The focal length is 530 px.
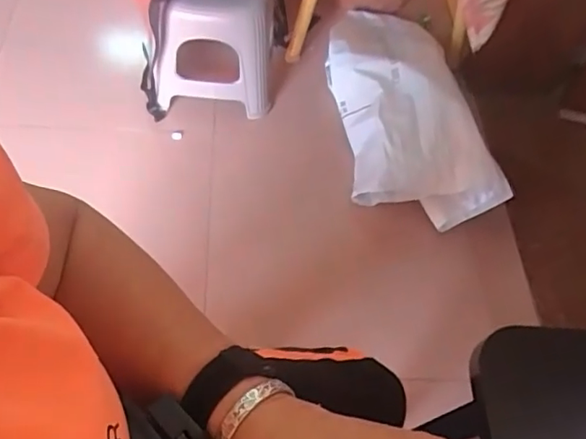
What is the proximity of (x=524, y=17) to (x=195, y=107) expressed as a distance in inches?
31.54

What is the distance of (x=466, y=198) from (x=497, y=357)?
0.780m

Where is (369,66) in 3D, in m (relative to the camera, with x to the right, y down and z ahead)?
(0.182, -0.379, 1.327)

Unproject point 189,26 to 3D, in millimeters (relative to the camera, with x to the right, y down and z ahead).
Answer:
(-227, -420, 1125)

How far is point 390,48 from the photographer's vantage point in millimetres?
1487

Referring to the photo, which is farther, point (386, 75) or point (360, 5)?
point (360, 5)

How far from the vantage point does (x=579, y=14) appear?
128.9cm

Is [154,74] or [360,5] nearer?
[154,74]

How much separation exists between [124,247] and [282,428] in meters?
0.162

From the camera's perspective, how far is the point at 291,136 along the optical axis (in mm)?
1362

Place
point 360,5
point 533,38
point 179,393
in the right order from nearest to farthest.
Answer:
1. point 179,393
2. point 533,38
3. point 360,5

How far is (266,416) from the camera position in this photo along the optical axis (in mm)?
263

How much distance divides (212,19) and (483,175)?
67.9 cm

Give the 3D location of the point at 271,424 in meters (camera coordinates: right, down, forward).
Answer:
(-0.012, 0.099, 0.260)

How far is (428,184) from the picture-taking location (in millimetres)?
1235

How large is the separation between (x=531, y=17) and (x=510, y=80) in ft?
0.621

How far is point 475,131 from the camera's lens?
1.213 m

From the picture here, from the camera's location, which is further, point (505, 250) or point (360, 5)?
point (360, 5)

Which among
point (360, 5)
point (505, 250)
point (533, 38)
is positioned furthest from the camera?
point (360, 5)

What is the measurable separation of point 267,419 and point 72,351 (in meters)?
0.100

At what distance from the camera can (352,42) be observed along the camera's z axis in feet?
4.751

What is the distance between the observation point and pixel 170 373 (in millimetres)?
282

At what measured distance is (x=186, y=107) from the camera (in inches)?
51.80
